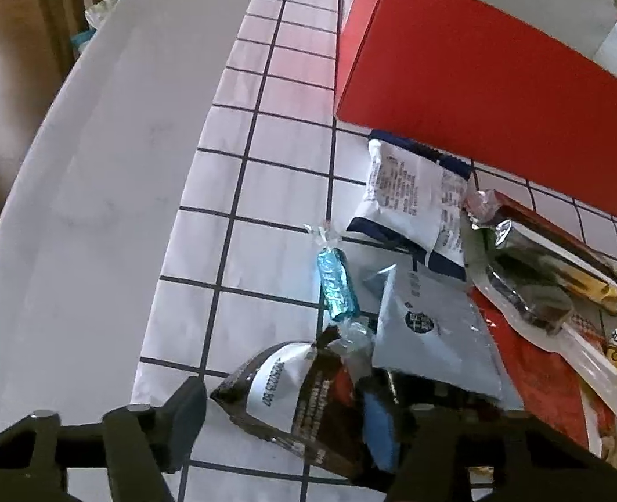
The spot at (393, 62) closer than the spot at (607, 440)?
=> no
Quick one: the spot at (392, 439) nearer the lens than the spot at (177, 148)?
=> yes
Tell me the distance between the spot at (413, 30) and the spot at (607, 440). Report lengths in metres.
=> 0.218
